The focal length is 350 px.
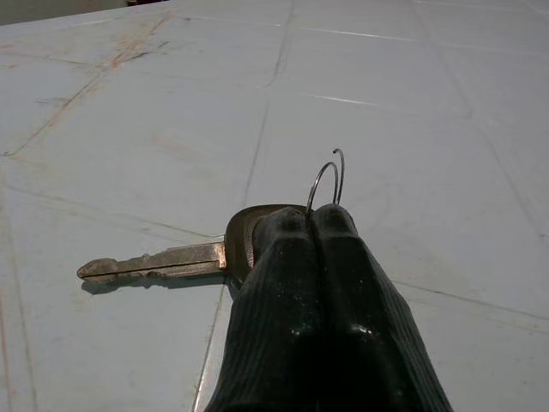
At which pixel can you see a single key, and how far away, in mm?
(154, 262), 115 mm

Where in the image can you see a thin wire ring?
(330, 176)

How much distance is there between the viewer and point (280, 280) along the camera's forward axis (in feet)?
0.21

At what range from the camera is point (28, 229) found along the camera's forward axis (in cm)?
12.7

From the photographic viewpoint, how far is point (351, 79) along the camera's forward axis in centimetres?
22.4

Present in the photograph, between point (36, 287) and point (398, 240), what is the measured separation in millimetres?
124

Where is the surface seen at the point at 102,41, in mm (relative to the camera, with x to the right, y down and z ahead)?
(-128, -119, 258)

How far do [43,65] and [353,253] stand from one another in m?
0.25

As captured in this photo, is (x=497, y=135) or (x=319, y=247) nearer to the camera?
(x=319, y=247)

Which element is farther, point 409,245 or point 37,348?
point 409,245

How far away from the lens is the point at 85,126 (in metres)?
0.18

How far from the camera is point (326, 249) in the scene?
73 millimetres

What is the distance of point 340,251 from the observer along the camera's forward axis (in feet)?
0.23

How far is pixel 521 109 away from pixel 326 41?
0.14 metres

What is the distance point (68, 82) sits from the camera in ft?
0.69

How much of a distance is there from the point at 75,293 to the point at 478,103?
228mm

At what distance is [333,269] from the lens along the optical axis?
6.7cm

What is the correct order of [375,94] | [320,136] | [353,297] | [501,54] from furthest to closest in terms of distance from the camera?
[501,54] > [375,94] > [320,136] > [353,297]

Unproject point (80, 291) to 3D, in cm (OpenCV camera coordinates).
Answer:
(-6.2, 2.9, 10.9)
